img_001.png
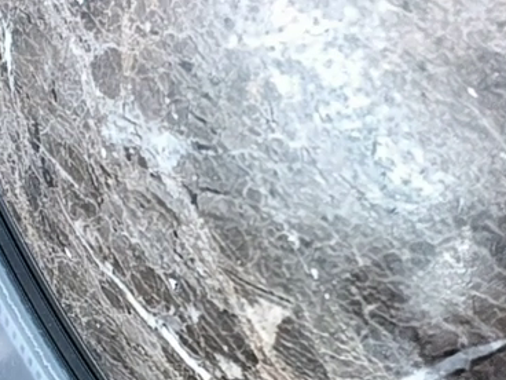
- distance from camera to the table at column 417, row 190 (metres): 0.083
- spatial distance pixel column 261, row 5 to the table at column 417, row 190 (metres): 0.049
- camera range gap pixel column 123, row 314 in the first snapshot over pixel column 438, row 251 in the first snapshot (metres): 0.089
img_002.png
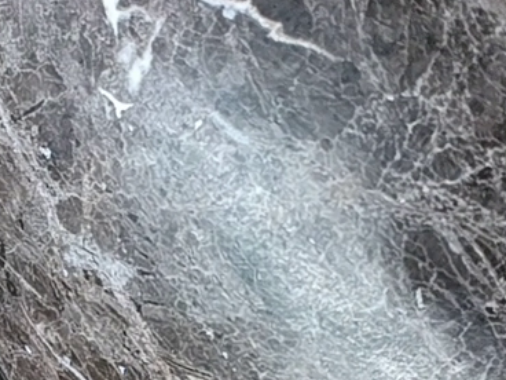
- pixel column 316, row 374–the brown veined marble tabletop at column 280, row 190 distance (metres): 0.058
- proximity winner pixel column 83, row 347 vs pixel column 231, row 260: pixel column 231, row 260
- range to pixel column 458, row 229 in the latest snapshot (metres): 0.114
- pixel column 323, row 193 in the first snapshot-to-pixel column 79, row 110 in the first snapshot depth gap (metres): 0.054
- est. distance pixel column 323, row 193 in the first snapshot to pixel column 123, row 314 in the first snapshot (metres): 0.110
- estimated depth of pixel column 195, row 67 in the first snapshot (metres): 0.111
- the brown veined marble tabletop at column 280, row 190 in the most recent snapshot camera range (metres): 0.137
